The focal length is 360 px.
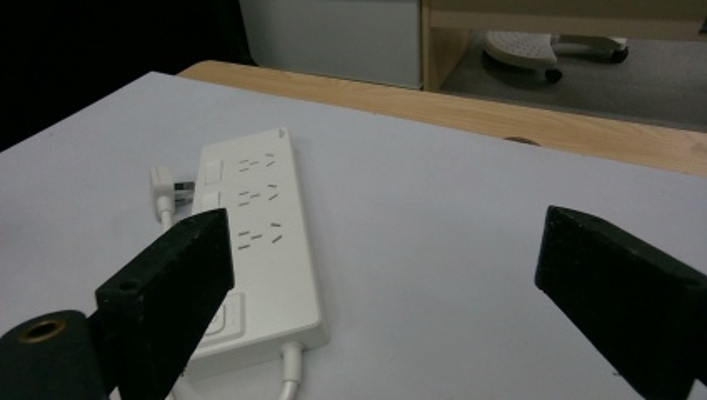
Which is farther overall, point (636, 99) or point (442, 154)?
point (636, 99)

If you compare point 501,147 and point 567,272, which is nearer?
point 567,272

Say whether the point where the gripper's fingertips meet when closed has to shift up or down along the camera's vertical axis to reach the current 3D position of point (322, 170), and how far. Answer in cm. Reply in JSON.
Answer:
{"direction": "up", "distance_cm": 3.6}

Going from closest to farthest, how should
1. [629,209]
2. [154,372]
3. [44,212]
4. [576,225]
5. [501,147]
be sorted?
[154,372]
[576,225]
[629,209]
[501,147]
[44,212]

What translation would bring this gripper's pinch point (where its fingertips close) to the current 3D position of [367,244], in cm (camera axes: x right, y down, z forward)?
(0.2, 2.3, 15.2)

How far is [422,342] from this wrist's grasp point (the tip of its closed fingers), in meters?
0.124

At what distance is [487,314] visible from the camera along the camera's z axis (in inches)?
8.42

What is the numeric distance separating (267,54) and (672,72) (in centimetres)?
170.6

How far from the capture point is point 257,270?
0.229m

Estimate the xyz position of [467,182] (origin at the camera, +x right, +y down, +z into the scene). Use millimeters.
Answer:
(95, -15, 297)

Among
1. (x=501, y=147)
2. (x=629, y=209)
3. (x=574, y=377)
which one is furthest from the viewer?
(x=501, y=147)

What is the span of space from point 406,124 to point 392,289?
0.635 feet

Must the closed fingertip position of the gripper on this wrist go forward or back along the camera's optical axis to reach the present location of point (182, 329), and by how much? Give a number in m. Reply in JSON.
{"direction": "back", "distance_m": 0.042}

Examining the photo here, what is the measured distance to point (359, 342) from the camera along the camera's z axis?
212 mm

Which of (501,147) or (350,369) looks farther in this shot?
(501,147)

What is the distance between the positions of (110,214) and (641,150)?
479 mm

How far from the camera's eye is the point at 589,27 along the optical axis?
41.76 inches

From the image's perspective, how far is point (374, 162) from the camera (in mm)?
332

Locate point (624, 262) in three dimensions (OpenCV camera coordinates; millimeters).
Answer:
(54, 12, 71)

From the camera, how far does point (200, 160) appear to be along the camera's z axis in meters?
0.328

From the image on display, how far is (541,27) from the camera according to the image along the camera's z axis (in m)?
1.123

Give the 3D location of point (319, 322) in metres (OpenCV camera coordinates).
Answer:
(-0.018, 0.067, 0.199)

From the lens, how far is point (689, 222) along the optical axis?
241mm

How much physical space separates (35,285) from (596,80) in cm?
181.4

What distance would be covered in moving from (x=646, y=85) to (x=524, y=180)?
1564mm

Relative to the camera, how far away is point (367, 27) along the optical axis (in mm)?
1392

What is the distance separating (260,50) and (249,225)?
1.634 metres
